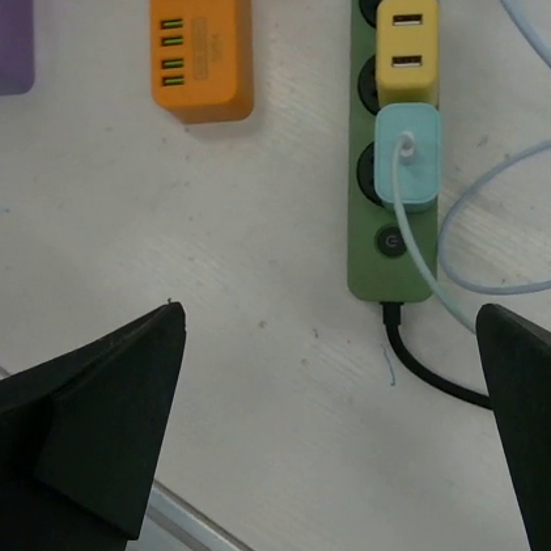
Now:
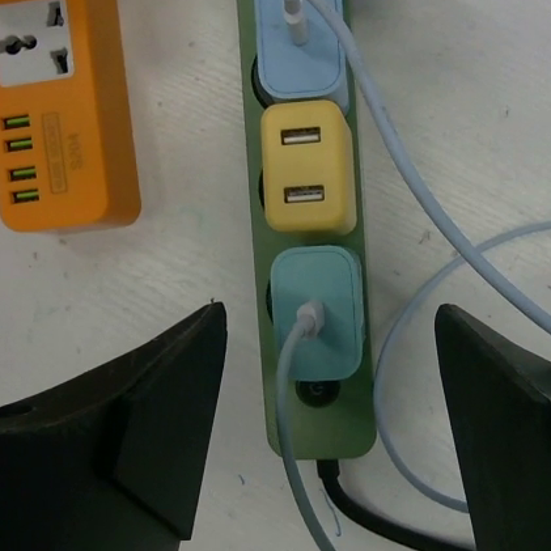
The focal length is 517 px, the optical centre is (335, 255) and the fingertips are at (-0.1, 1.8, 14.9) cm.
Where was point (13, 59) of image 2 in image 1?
out of view
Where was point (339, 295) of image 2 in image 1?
[426, 139]
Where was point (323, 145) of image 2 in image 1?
[424, 27]
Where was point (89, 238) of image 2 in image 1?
[209, 128]
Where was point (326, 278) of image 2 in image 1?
[417, 126]
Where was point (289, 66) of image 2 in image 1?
out of view
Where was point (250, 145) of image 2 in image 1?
[354, 51]
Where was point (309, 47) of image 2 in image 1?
out of view
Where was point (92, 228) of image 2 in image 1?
[213, 119]
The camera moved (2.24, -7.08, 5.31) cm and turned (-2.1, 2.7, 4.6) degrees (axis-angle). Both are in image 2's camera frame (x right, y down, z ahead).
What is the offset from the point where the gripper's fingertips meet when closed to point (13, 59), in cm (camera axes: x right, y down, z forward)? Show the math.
In image 1: out of view, so can't triangulate
Estimated depth ≈ 21.0 cm
Right of the camera ≈ -13.3 cm
Down from the camera ≈ -8.1 cm
From the fingertips = (right, down, depth) - fingertips = (-13.3, -8.1, 21.0) - (-0.1, 1.8, 14.9) = (-13.2, -9.9, 6.1) cm
Would the fingertips close on that exact spot? no
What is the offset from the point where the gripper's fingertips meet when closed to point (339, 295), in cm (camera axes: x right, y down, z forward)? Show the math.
In image 1: (426, 139)
Lens distortion: small
Without the rotation = (426, 139) rotated by (2.1, -2.7, -4.6) degrees = (391, 114)
Disparity in y = 114 - 295 = -181 px
Pixels from centre = 114 - 255 = -141 px
Depth = (focal length * move down - pixels from centre * move ahead) / disparity = (517 * (-7.08) - (-141) * 5.31) / (-181) = (-3660.36 - (-748.71)) / (-181) = -2911.65 / (-181) = 16.1 cm
Right of the camera = (x - centre x) * depth / focal length = (339 - 335) * 16.1 / 517 = 0.1 cm
Down from the camera = (y - centre y) * depth / focal length = (295 - 255) * 16.1 / 517 = 1.2 cm
From the fingertips = (right, down, depth) - fingertips = (0.1, 1.2, 16.1) - (-0.1, 1.8, 14.9) = (0.2, -0.6, 1.2) cm
Would the fingertips close on that exact spot? maybe
